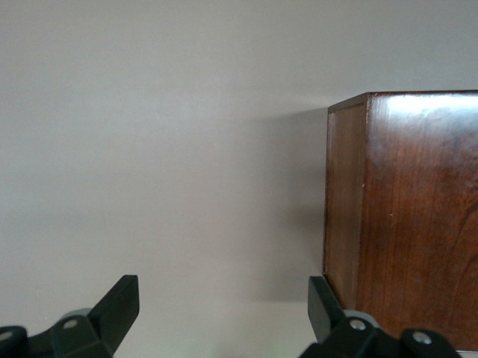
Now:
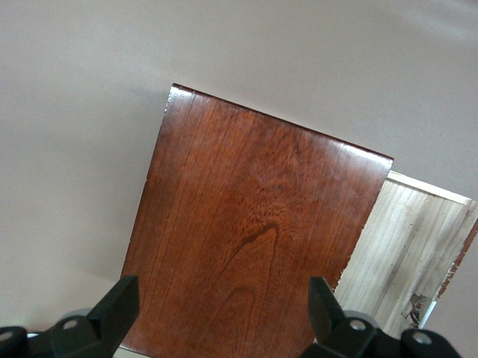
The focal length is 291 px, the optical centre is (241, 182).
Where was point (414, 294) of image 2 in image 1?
out of view
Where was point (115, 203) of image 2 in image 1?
[270, 228]
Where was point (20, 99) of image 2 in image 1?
[163, 163]
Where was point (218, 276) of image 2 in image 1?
[451, 251]
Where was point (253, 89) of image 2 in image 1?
[371, 83]
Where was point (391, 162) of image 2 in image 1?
out of view
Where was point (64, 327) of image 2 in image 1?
on the gripper
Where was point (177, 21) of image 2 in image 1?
[284, 47]
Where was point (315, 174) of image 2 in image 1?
out of view
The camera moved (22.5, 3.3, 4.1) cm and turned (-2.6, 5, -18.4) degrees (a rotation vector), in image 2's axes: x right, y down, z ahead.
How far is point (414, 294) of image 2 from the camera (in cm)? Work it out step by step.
Match in image 1: out of view, so can't triangulate
Estimated depth ~ 40.5 cm
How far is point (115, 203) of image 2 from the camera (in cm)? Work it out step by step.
Match in image 1: (270, 228)
Lens distortion: small
Without the rotation = (270, 228) rotated by (2.6, -5, 18.4) degrees = (231, 217)
Disparity in x = 231 - 115 = 116 px
Pixels from centre = 231 - 241 = -10 px
Depth = (focal length * move right - pixels from centre * move ahead) / disparity = (291 * 22.5 - (-10) * 4.1) / 116 = (6547.5 - (-41)) / 116 = 6588.5 / 116 = 56.8 cm
